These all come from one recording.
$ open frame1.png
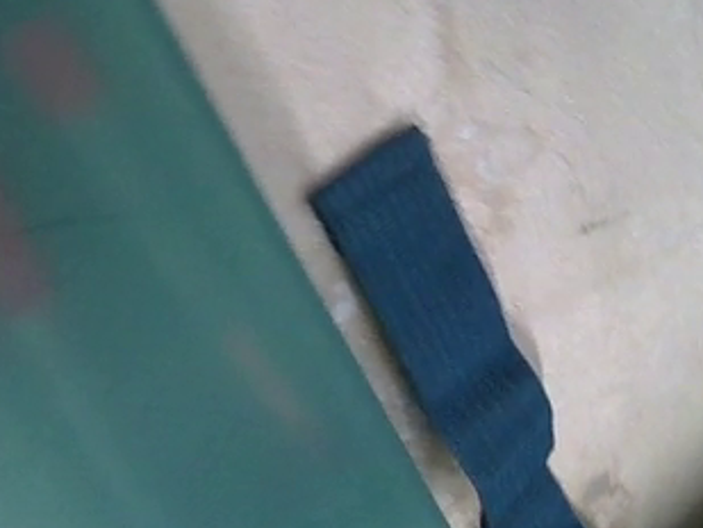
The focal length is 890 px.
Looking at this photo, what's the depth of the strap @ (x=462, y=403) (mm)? About 193 mm.
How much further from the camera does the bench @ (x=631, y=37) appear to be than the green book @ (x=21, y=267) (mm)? Just about 50 mm.
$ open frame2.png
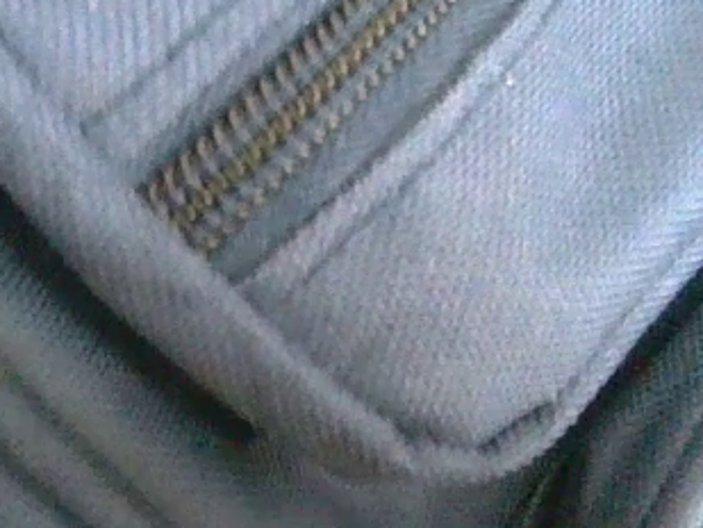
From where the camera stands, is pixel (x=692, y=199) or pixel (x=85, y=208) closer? I'd say pixel (x=85, y=208).
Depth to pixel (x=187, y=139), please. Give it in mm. 72 mm.
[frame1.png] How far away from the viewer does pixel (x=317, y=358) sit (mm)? Its depth is about 165 mm.
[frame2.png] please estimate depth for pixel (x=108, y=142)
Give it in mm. It's roughly 67 mm from the lens.
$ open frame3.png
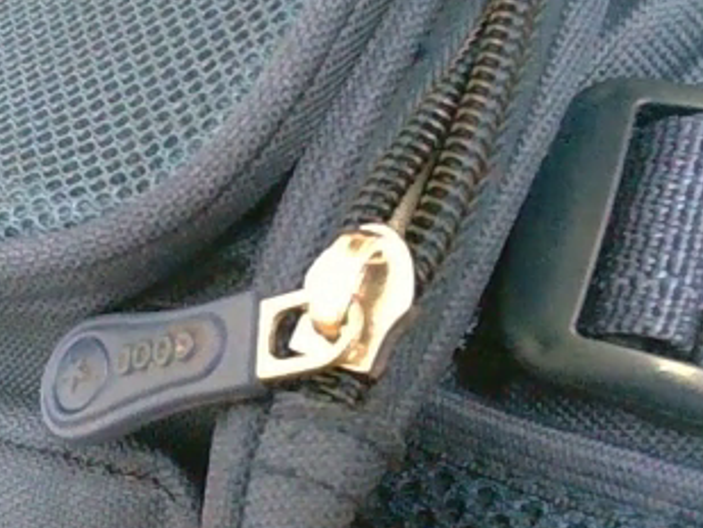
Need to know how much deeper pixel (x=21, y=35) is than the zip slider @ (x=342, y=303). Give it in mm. Roughly 25 mm farther from the camera.
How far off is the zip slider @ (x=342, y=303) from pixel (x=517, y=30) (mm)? My estimate is 32 mm.
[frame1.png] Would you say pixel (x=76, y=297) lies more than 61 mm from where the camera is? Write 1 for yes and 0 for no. 1
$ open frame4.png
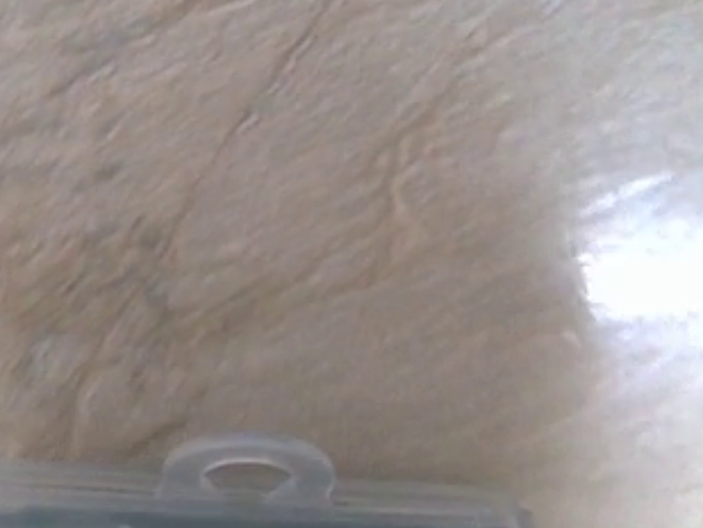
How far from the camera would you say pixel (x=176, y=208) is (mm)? Estimated at 74 mm.
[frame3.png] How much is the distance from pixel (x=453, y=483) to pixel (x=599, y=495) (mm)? Straight line: 15 mm.
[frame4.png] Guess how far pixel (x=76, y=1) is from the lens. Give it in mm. 66 mm.
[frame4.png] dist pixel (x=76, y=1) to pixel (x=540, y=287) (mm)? 47 mm
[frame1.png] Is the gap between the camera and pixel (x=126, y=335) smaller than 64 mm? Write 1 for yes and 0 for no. 0
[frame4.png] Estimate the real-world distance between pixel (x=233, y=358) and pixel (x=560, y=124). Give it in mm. Roughly 34 mm in a straight line.
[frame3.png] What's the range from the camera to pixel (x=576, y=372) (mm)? Pixel (x=576, y=372) sits about 100 mm away.
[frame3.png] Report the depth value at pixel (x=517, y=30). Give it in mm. About 89 mm.
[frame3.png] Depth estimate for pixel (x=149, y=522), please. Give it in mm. 101 mm from the camera.
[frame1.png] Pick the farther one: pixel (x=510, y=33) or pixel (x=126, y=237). The farther one is pixel (x=510, y=33).
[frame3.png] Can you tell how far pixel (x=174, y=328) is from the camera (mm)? 85 mm or so.
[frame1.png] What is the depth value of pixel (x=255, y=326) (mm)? 157 mm or so.
